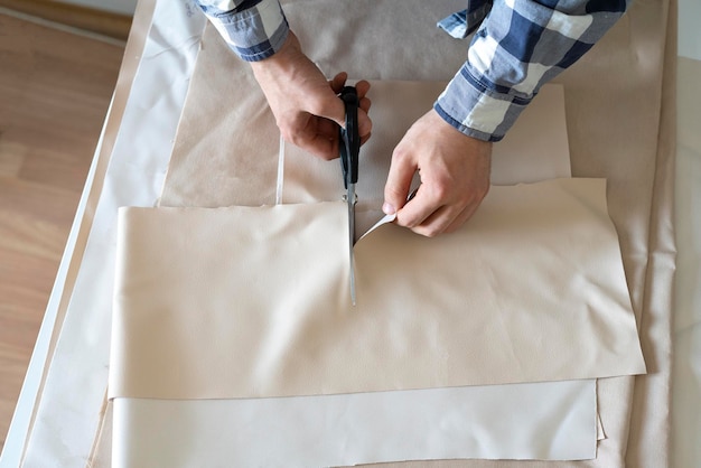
**Question:** How far does the camera sit from the cream colored textile near <401, 309>?
**Answer:** Roughly 101.1cm

**Question:** Please tell me the depth of the scissor blade near <352, 236> as seen from the camera.
**Answer:** Roughly 102.9cm

**Question:** Sanity check: how long is the cream colored textile near <401, 309> really?
**Answer:** Roughly 52.6cm

**Question:** Which is physically bigger? the scissors or the scissor blade near <352, 236>
**Answer:** The scissors

